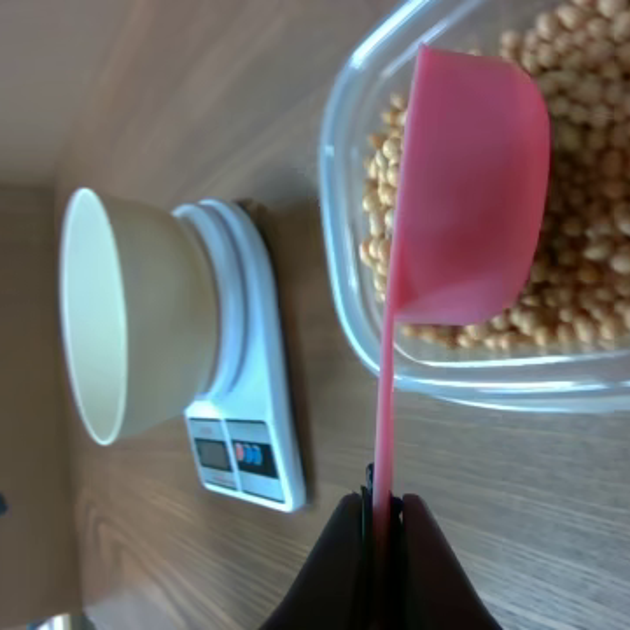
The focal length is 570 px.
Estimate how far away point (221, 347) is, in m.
0.365
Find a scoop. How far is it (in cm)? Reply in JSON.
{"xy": [473, 175], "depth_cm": 11.9}
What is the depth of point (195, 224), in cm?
37.8
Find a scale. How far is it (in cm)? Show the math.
Pixel: (240, 413)
Edges: (208, 199), (252, 501)
Size in pixels = √((252 - 208)² + (501 - 199)²) = 305 px
Physical size ≈ 21.3 cm
Depth = focal length × physical size / size in pixels = 570 × 21.3 / 305 = 39.8 cm
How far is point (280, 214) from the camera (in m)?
0.372
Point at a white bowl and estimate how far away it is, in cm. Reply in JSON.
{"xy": [139, 307], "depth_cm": 31.0}
